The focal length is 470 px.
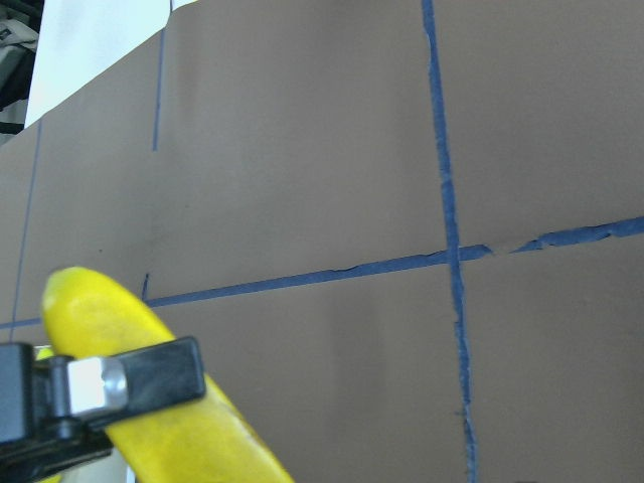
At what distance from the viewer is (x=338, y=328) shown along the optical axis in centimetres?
39.4

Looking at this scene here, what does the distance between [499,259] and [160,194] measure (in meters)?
0.44

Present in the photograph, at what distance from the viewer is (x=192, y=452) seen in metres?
0.15

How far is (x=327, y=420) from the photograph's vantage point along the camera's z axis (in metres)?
0.39

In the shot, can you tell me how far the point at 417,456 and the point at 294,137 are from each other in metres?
0.31

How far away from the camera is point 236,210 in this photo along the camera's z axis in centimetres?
50.2

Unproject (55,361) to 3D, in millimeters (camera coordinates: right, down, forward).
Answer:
(-81, 37, 141)

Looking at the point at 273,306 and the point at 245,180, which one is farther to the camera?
the point at 245,180

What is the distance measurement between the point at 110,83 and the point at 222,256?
17.14 inches

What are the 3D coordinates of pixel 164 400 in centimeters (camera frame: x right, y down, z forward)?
(-4.9, 5.0, 14.4)

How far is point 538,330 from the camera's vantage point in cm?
30.0

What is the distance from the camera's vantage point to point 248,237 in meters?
0.48

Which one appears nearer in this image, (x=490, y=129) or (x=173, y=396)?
(x=173, y=396)

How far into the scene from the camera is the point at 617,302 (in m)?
0.28

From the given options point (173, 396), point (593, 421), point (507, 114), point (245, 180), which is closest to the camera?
point (173, 396)

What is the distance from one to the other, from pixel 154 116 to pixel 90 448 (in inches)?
22.31

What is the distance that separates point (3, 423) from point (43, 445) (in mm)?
17

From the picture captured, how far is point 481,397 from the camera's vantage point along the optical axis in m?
0.31

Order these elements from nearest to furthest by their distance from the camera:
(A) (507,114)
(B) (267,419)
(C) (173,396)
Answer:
(C) (173,396) < (A) (507,114) < (B) (267,419)

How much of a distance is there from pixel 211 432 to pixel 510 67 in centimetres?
32.2

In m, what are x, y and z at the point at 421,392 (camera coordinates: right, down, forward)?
(0.071, 0.112, 0.340)

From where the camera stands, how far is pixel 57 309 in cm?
16.4

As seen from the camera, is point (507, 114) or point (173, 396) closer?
point (173, 396)
